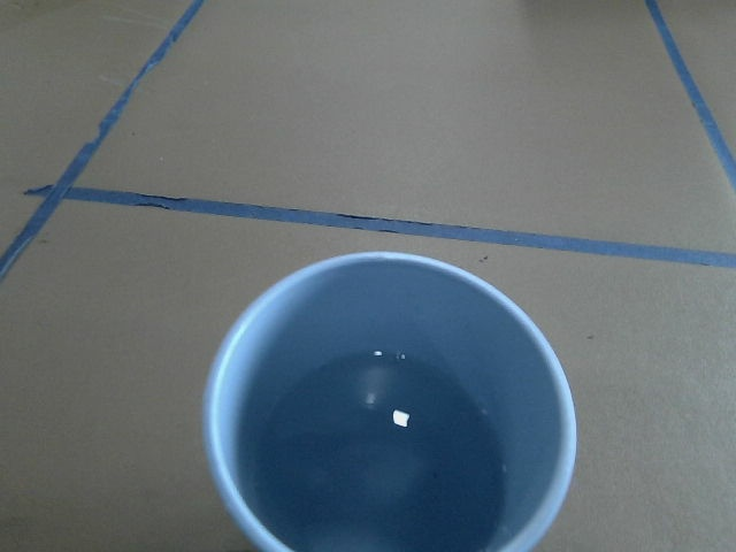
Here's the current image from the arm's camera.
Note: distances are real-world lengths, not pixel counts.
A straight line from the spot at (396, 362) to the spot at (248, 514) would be 77 mm long.
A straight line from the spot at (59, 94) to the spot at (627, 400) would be 395 mm long.
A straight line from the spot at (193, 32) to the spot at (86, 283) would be 257 mm long.
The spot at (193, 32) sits 425 mm from the camera.
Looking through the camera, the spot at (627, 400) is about 232 mm away.
